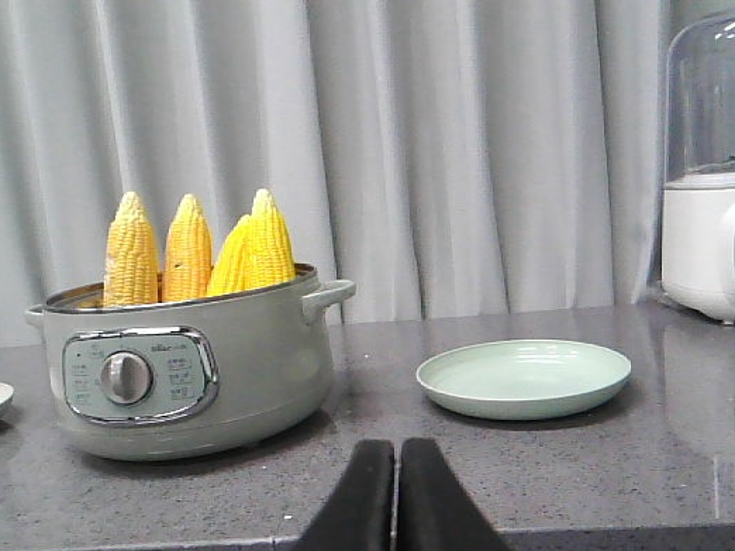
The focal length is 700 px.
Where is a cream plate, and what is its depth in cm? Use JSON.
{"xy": [506, 379], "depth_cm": 69.3}
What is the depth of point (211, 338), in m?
0.535
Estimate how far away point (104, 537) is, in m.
0.462
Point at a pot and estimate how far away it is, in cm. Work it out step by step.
Pixel: (159, 381)
Edges: (49, 379), (329, 352)
Size in pixels = √((329 - 49)² + (379 - 352)²) = 281 px
Physical size ≈ 22.8 cm
Depth = focal length × physical size / size in pixels = 700 × 22.8 / 281 = 56.8 cm
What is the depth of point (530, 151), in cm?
100.5
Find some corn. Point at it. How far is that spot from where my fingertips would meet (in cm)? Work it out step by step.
Where the fingertips would meet: pixel (398, 490), depth ≈ 12.0 cm
Corn: pixel (187, 267), depth ≈ 69.2 cm
Ahead = object depth - fingertip depth = 69.2 - 12.0 = 57.2 cm
Right of the fingertips ≈ -20.7 cm
Down from the fingertips ≈ -7.9 cm
Total distance = √(ahead² + right² + down²) = √(57.2² + (-20.7)² + (-7.9)²) = 61.3 cm
